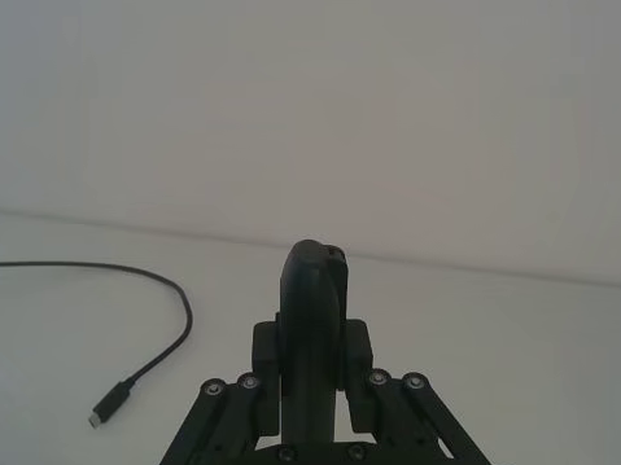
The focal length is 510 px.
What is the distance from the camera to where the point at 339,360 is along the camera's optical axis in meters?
0.159

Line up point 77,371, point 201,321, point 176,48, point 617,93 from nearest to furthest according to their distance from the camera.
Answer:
1. point 77,371
2. point 201,321
3. point 617,93
4. point 176,48

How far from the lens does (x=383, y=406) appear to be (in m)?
0.139

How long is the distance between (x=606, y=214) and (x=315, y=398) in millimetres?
460

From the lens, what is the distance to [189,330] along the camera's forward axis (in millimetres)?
398

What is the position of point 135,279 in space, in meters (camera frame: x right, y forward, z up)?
(-0.166, 0.475, -0.044)

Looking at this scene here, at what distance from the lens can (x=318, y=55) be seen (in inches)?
19.31

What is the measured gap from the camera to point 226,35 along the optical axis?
19.58 inches

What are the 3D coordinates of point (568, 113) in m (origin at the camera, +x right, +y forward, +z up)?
(0.236, 0.476, 0.109)

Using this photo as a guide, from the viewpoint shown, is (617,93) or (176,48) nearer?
(617,93)

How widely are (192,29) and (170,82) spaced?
0.060 m

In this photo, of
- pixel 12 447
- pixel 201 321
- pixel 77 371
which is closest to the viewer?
pixel 12 447

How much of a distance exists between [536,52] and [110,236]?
46.9 cm

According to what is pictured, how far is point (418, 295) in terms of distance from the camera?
45.7cm

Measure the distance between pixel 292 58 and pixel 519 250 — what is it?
1.003 ft

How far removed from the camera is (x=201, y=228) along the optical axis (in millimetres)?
602

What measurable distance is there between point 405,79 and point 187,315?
0.295m

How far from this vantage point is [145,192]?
0.593 m

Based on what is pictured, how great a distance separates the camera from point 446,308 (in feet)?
1.438

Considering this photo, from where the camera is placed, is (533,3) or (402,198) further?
(402,198)

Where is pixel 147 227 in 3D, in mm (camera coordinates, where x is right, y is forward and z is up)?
(-200, 616, 6)

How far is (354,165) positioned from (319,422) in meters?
0.398

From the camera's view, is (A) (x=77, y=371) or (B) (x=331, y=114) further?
(B) (x=331, y=114)
